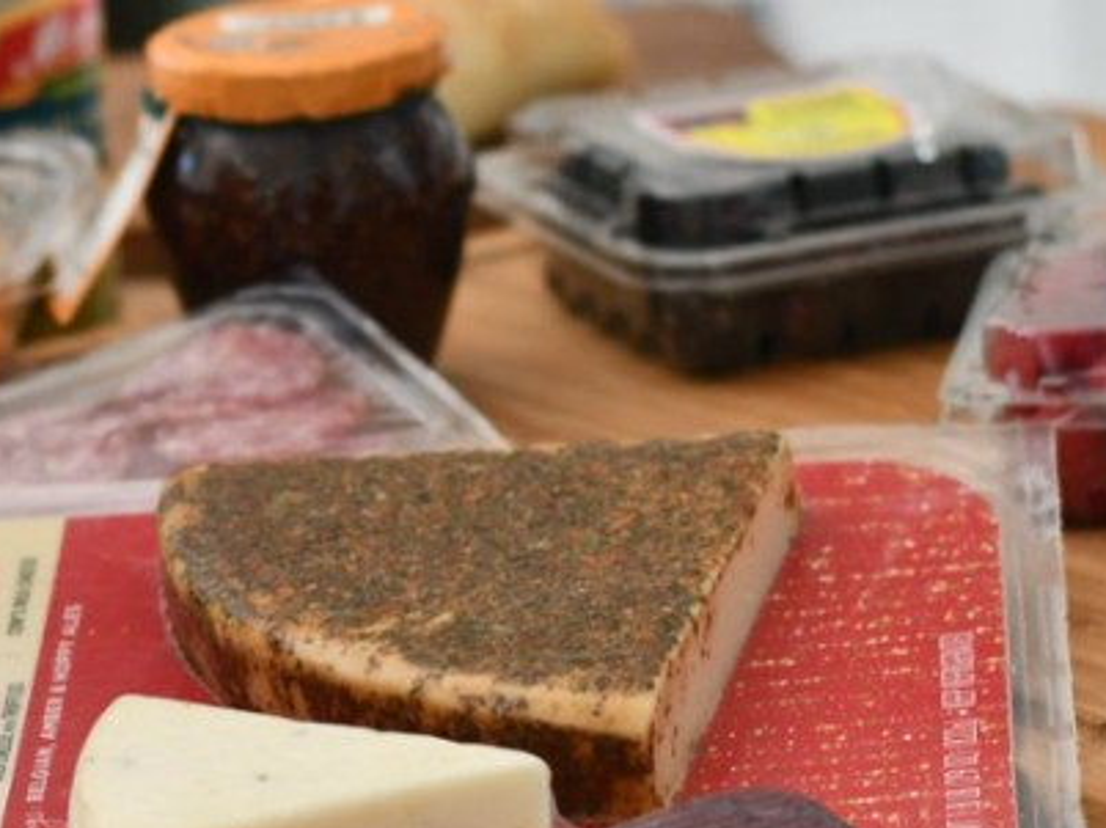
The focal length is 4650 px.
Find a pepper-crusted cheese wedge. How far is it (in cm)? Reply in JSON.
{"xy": [488, 595], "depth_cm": 99.2}
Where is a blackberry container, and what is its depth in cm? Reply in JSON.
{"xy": [785, 204], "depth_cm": 120.8}
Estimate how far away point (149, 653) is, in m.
1.037
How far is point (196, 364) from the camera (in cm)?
118.4
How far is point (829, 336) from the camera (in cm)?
123.3
